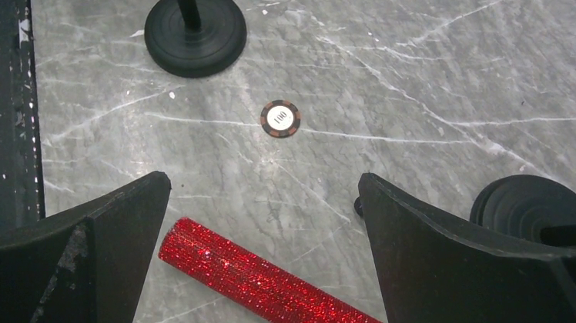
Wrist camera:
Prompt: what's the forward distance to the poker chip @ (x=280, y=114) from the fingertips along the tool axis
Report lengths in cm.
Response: 15.5 centimetres.

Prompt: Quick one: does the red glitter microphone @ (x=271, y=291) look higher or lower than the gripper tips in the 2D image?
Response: Lower.

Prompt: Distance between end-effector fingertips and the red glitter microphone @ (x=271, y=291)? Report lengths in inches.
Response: 5.5 inches.

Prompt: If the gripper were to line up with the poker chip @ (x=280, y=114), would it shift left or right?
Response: Right.

